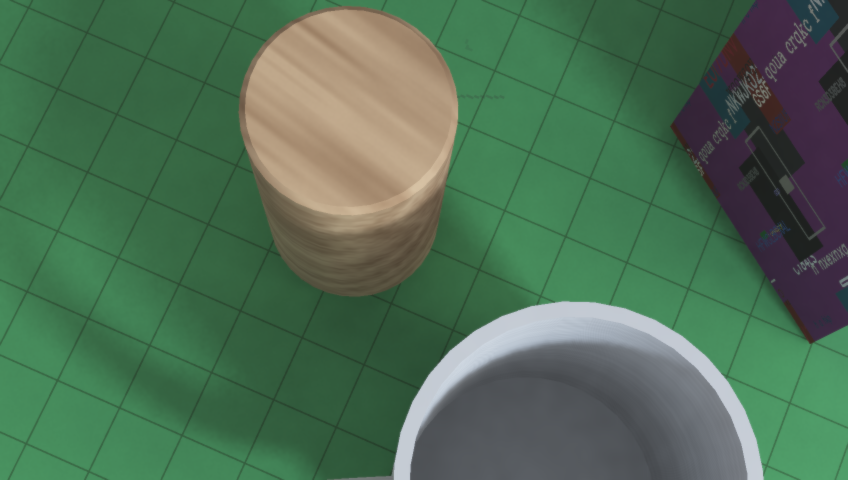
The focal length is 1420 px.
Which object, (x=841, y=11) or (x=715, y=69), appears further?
(x=715, y=69)

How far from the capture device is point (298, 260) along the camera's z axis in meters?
0.343

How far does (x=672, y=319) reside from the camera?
1.210 ft

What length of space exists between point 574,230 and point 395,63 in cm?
10.3

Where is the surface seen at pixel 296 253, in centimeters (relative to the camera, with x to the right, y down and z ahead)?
(-3.0, 0.3, 33.5)

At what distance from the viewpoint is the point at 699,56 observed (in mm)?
385

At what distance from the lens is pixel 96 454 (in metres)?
0.356

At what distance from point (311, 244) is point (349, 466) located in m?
0.071

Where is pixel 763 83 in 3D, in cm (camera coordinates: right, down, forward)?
(7.4, -3.4, 31.2)

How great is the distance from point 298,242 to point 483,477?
0.263ft

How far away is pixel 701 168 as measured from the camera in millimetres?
374

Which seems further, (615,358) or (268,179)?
(615,358)

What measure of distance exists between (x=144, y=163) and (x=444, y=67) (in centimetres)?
11.6

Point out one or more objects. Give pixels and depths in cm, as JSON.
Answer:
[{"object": "cylinder", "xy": [350, 145], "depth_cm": 28.3}]

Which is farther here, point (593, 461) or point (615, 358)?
point (593, 461)

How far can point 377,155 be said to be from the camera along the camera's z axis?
11.12 inches

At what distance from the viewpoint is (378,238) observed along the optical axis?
305 mm

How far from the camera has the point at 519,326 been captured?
27.2 centimetres
